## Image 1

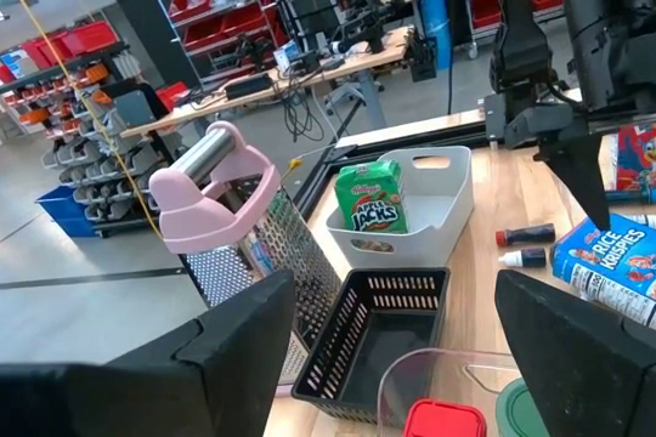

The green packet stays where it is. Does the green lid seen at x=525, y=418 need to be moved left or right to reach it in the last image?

Left.

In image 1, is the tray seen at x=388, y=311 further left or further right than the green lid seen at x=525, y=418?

Left.

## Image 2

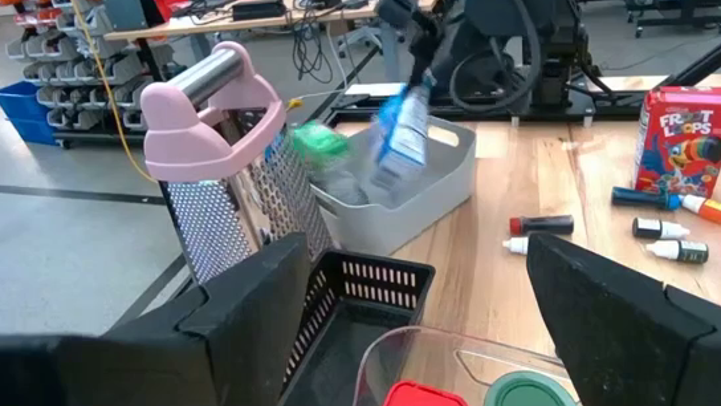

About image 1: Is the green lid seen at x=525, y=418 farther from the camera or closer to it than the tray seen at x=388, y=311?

Closer.

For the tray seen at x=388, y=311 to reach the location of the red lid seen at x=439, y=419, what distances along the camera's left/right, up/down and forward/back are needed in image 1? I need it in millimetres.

19 mm right, 22 mm down, 198 mm back.

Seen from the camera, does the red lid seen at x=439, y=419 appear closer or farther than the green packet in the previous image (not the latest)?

Closer.

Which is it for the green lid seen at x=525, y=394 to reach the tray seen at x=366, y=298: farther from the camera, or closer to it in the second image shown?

Farther.

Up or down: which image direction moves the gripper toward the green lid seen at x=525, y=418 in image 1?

Down.

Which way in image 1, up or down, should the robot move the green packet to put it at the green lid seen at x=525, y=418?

Down.

